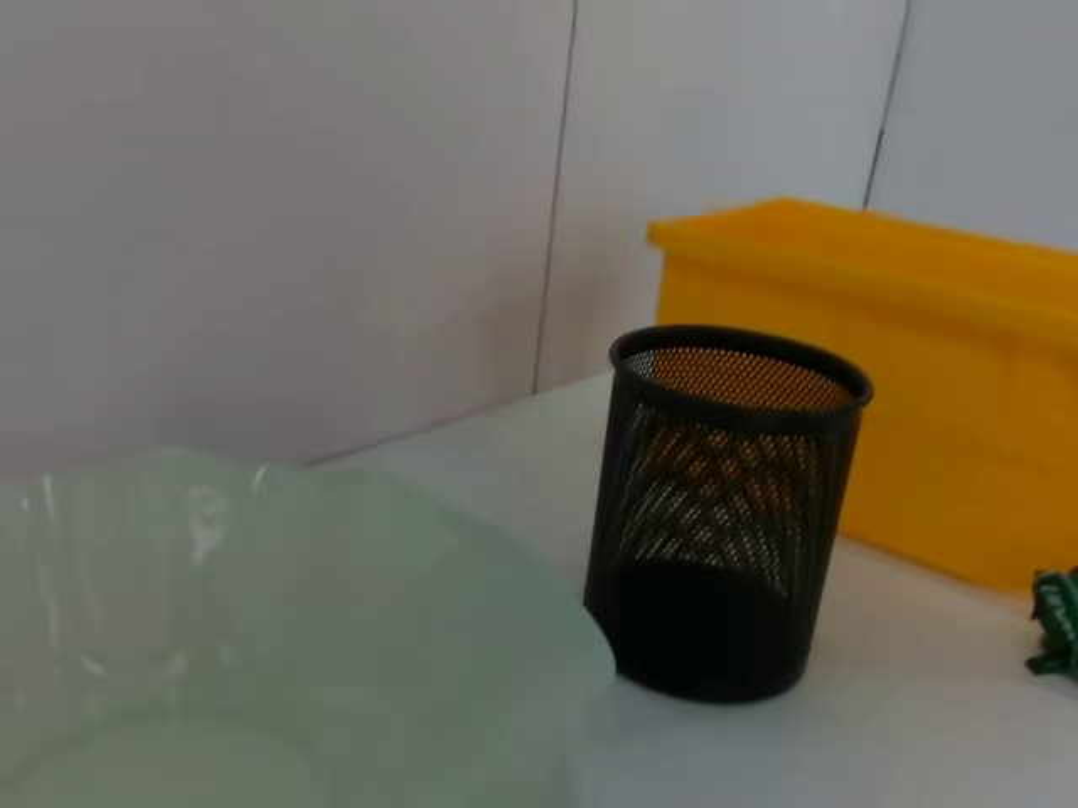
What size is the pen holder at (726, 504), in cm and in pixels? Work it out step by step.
Physical span ≈ 12.8 cm
Edges: (668, 694), (750, 333)
Span in pixels = √((750 − 668)² + (694 − 333)²) = 370 px
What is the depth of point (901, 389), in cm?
41.0
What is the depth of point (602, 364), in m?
0.62
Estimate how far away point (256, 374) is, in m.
0.42
